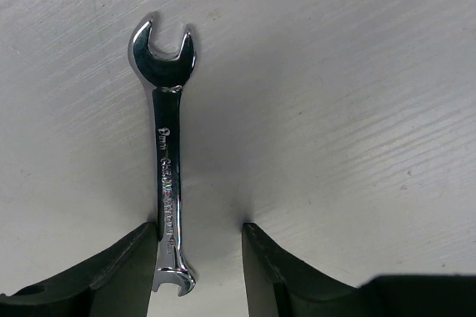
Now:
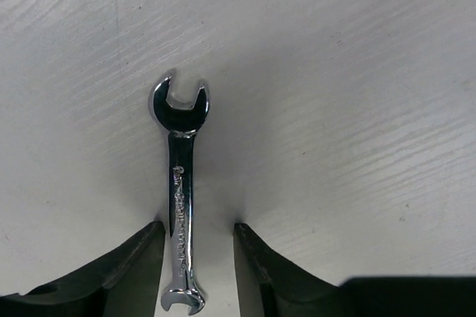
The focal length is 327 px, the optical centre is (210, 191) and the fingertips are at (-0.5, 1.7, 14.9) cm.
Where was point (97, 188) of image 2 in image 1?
[76, 156]
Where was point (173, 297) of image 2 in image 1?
[162, 276]
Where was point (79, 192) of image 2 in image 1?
[55, 160]
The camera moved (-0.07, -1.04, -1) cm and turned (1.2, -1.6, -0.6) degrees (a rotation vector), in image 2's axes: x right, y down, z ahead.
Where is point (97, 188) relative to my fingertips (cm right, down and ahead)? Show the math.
In image 1: (76, 156)
Lens distortion: small
Corrected for the turn = (76, 156) rotated by (-1.2, 1.6, 0.6) degrees = (87, 162)
Parallax in y = 162 - 188 = -26 px
Pixels from centre = 162 - 191 = -29 px
Depth = (focal length * move down - pixels from centre * move ahead) / parallax = (327 * (-1.04) - (-29) * (-1)) / (-26) = (-340.08 - 29) / (-26) = -369.08 / (-26) = 14.2 cm
Right of the camera = (x - centre x) * depth / focal length = (97 - 210) * 14.2 / 327 = -4.9 cm
Down from the camera = (y - centre y) * depth / focal length = (188 - 191) * 14.2 / 327 = -0.1 cm
Offset = (right, down, depth) - fingertips = (-4.9, -0.1, 14.2) - (-0.5, 1.7, 14.9) = (-4.4, -1.8, -0.7) cm
Between the fingers? maybe
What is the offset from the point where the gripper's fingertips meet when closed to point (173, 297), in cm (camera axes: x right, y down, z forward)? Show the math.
In image 1: (162, 276)
Lens distortion: small
Corrected for the turn = (162, 276) rotated by (-1.2, 1.6, 0.6) degrees = (170, 283)
Parallax in y = 283 - 297 = -14 px
Pixels from centre = 283 - 191 = 92 px
Depth = (focal length * move down - pixels from centre * move ahead) / parallax = (327 * (-1.04) - 92 * (-1)) / (-14) = (-340.08 - (-92)) / (-14) = -248.08 / (-14) = 17.7 cm
Right of the camera = (x - centre x) * depth / focal length = (173 - 210) * 17.7 / 327 = -2.0 cm
Down from the camera = (y - centre y) * depth / focal length = (297 - 191) * 17.7 / 327 = 5.7 cm
Offset = (right, down, depth) - fingertips = (-2.0, 5.7, 17.7) - (-0.5, 1.7, 14.9) = (-1.5, 4.0, 2.8) cm
Between the fingers? no
